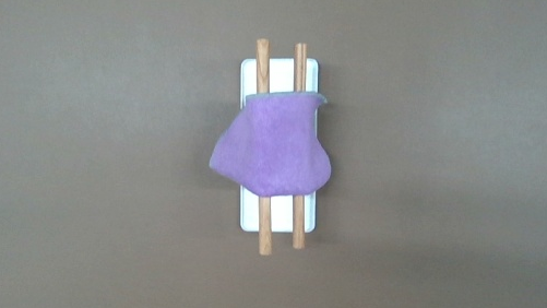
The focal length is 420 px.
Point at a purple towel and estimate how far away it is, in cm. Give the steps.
Pixel: (271, 153)
Endpoints: (216, 146), (319, 142)
Span in the image = √((319 − 216)² + (146 − 142)²) = 103 px
Actual span ≈ 12.1 cm
Distance = focal length × actual span ÷ span in the image = 420 × 12.1 ÷ 103 = 49.3 cm
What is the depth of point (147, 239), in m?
0.616
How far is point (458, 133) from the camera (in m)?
0.577
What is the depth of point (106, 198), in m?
0.613
